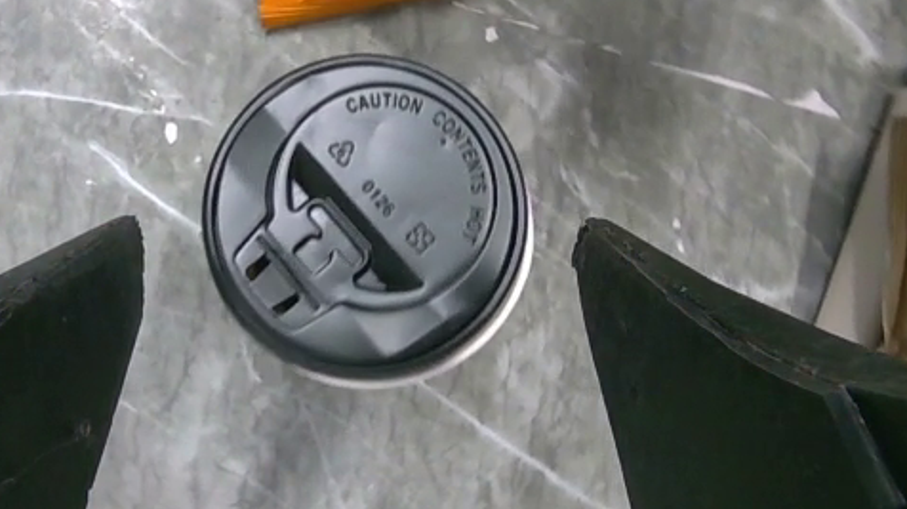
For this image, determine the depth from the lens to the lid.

Maybe 19.8 centimeters.

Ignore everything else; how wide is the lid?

roughly 8.7 centimeters

